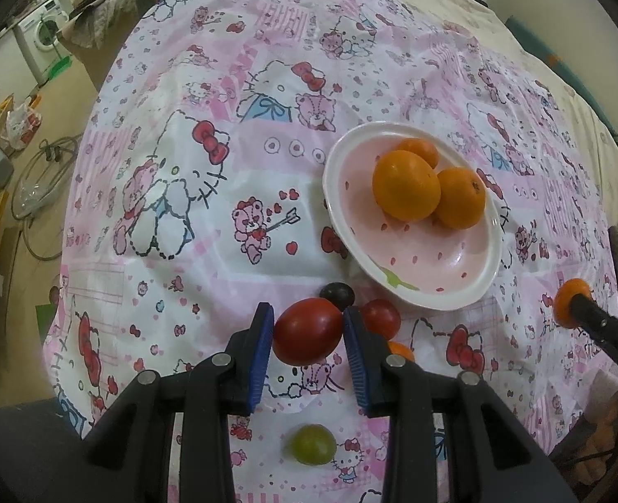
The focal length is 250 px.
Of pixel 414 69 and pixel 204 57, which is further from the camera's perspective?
pixel 414 69

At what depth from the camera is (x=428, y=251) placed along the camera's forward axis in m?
0.222

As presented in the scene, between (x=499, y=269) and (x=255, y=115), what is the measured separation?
0.984 ft

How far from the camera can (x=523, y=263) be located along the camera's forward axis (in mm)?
244

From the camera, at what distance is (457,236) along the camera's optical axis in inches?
9.12

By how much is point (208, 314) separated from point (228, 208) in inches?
3.24

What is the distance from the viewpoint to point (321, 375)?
170 mm

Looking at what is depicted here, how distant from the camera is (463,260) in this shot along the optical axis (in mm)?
221

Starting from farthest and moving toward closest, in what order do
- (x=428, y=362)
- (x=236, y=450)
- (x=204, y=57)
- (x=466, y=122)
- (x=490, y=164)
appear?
(x=466, y=122)
(x=490, y=164)
(x=204, y=57)
(x=428, y=362)
(x=236, y=450)

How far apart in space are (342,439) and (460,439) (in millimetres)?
139

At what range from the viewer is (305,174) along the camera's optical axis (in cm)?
21.0

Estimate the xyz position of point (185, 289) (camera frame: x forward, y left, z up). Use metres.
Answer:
(0.158, 0.084, -0.026)

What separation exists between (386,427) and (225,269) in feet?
0.569

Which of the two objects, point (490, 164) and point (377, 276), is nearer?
point (377, 276)

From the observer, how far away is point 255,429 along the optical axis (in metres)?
0.141

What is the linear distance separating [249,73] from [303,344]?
29.5 centimetres

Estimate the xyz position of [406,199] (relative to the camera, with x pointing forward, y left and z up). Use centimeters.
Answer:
(18.8, -7.8, 4.1)

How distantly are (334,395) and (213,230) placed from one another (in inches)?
6.02

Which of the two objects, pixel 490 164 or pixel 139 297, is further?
pixel 490 164

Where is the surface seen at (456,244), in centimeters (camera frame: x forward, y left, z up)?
(22.9, -15.1, 0.7)

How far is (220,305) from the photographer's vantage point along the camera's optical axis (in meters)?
0.162

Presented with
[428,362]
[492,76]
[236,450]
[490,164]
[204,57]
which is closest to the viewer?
[236,450]

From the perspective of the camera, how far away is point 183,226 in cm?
16.6
